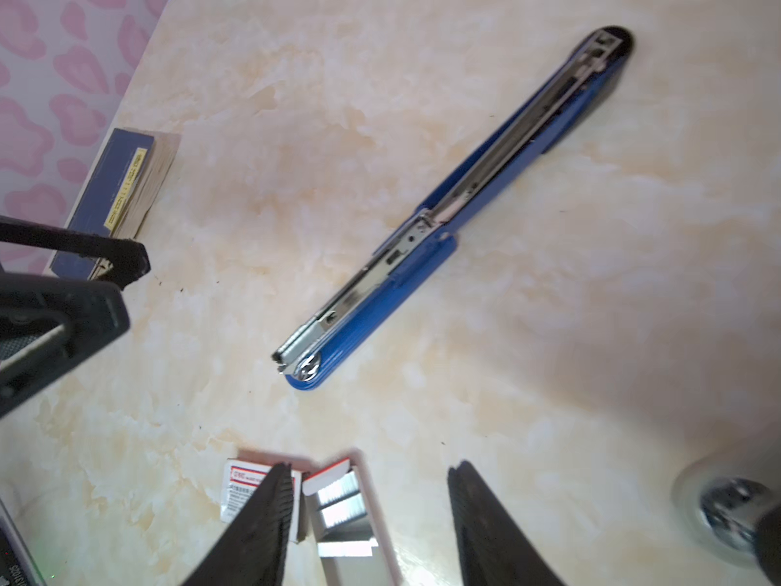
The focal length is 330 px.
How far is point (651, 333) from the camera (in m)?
0.17
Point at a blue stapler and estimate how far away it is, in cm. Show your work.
Location: (419, 247)
Edge pixels: (438, 186), (470, 218)
Span in pixels = √((470 - 438)² + (218 - 186)²) = 45 px
True span ≈ 2.8 cm
Depth = focal length · true span / span in pixels = 330 · 2.8 / 45 = 20.5 cm
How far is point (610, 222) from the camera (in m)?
0.19
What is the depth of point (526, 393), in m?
0.19
